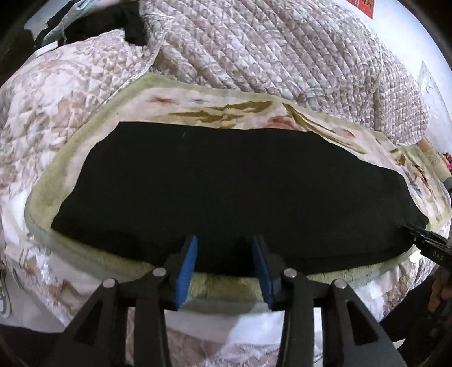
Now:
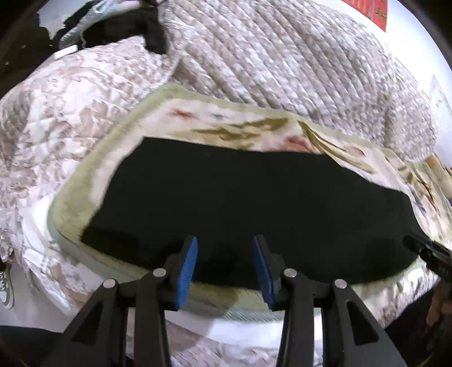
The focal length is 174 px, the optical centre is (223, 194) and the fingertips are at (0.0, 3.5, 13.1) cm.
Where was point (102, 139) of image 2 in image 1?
[80, 129]
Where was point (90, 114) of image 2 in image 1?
[68, 104]
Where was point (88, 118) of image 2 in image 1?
[66, 108]
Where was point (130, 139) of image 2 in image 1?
[107, 125]
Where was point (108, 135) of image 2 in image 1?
[86, 125]
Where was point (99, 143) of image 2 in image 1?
[76, 133]
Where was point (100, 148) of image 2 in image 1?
[77, 137]
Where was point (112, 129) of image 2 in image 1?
[90, 119]
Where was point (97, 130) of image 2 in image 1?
[75, 120]
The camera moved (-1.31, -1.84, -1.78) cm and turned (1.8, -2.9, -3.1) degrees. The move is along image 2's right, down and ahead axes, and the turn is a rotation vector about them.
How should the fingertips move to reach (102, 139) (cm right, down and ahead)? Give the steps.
Same point in image 1: (80, 129)
Lens distortion: too large to triangulate
Depth by eye ≈ 21.2 cm
Right of the camera ≈ -18.6 cm
Down from the camera ≈ -8.4 cm
From the fingertips = (right, down, depth) − fingertips = (-18.6, -8.4, 21.2) − (0.0, 3.5, 13.1) = (-18.6, -11.9, 8.1) cm
Would closing now pinch that exact spot? no
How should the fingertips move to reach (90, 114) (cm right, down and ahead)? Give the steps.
Same point in image 1: (68, 104)
Lens distortion: too large to triangulate
Depth by eye ≈ 18.6 cm
Right of the camera ≈ -20.3 cm
Down from the camera ≈ -12.2 cm
From the fingertips = (right, down, depth) − fingertips = (-20.3, -12.2, 18.6) − (0.0, 3.5, 13.1) = (-20.3, -15.7, 5.5) cm
Would closing now pinch that exact spot? no
